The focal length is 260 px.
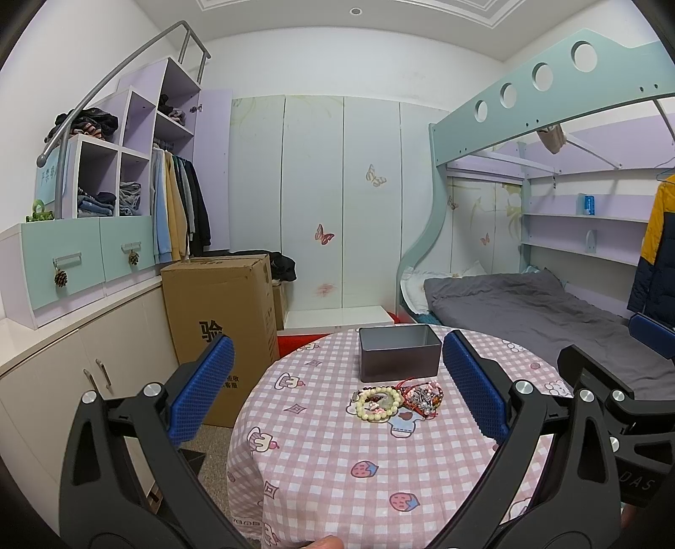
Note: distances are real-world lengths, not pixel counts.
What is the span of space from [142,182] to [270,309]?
0.881 m

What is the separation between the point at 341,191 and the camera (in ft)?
5.329

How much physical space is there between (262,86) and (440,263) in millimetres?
1775

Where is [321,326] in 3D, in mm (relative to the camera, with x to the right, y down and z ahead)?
(-101, 370, 1428)

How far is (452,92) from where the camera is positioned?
160.2 cm

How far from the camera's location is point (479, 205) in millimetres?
1717

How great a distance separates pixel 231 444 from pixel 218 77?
2.078 metres

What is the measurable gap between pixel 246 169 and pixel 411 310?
1344 mm

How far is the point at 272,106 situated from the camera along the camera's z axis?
4.894 ft

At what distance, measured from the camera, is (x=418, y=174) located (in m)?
1.652

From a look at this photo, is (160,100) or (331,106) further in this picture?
(331,106)

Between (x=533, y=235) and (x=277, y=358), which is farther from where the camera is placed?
(x=533, y=235)

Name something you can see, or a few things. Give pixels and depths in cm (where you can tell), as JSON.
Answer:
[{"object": "tall cardboard box", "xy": [220, 321], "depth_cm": 95.1}, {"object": "cream bead bracelet", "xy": [379, 403]}, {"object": "dark grey open metal box", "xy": [399, 353], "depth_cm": 40.8}, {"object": "pink checked cloth", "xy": [338, 456], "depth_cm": 25.1}]

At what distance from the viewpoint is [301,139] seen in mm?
1548

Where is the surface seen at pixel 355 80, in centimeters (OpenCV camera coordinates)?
(11.6, -126.9, 152.8)

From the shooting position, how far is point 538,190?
5.222 ft

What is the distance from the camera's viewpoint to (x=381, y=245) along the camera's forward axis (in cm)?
170.2

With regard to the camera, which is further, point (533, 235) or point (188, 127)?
point (533, 235)
